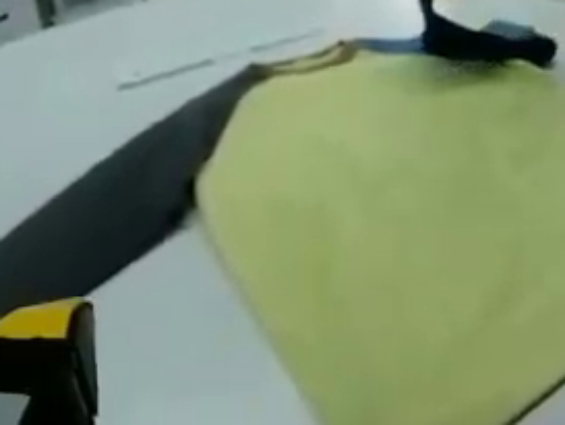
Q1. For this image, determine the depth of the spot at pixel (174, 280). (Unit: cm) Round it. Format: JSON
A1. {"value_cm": 26}

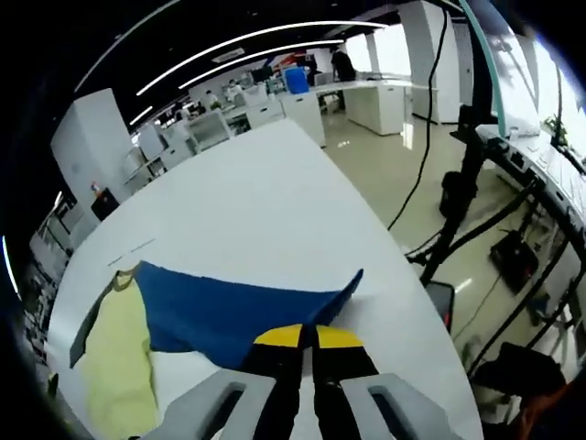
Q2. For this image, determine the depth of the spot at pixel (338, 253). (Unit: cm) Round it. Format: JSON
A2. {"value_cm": 24}

